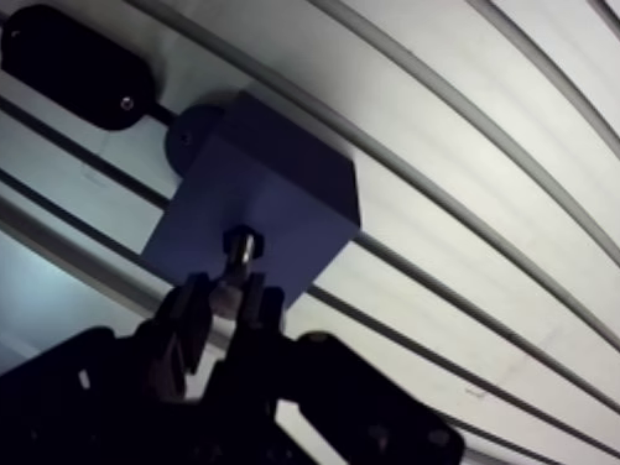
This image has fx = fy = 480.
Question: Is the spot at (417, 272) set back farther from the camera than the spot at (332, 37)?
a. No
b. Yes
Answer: b

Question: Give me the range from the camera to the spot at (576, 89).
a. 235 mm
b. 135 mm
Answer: a

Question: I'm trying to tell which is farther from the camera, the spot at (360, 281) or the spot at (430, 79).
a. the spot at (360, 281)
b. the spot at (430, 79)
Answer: a

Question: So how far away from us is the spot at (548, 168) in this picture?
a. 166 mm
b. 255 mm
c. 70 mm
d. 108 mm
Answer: b

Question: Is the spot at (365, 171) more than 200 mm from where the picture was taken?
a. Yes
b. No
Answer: a

